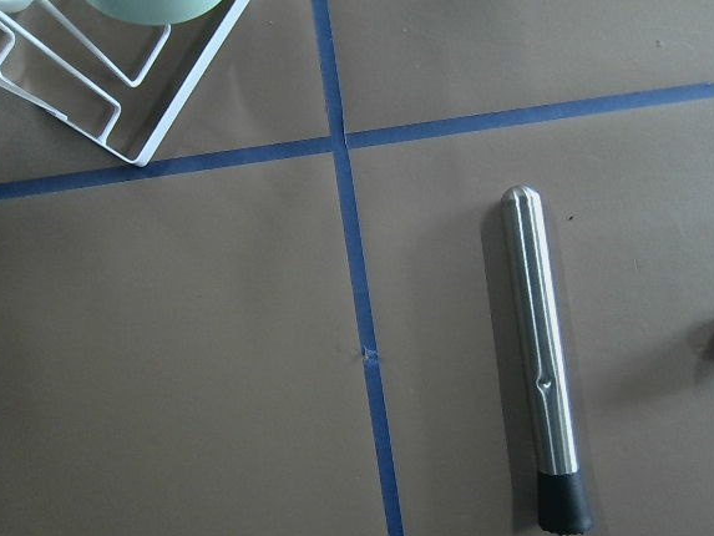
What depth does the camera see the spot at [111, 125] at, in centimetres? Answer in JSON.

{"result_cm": 35.6}

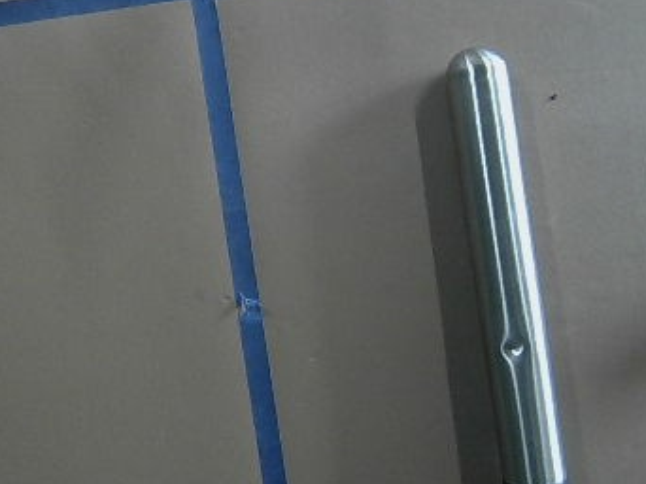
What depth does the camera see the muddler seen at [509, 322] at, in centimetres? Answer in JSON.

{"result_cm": 35.6}

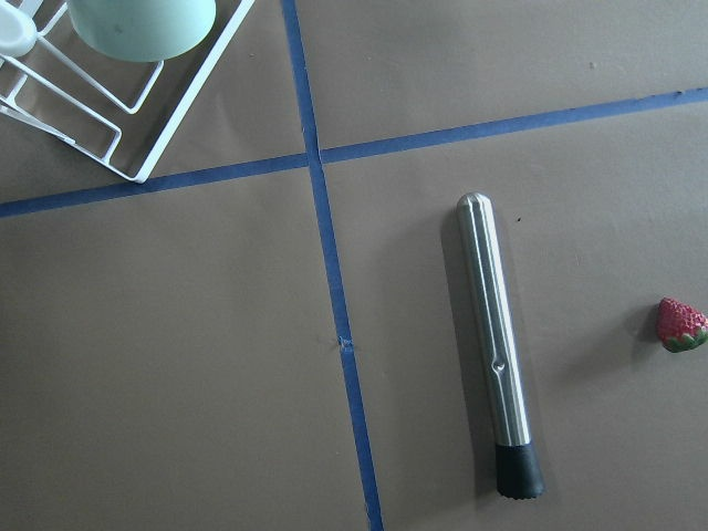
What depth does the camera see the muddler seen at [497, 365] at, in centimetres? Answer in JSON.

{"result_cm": 34.8}

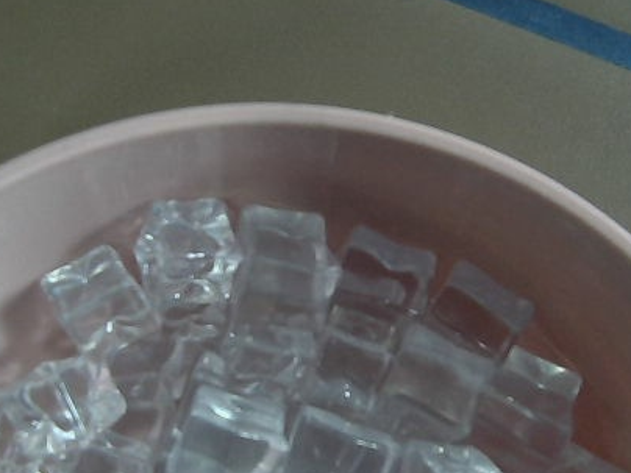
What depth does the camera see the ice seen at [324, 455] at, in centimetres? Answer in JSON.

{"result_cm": 16.7}

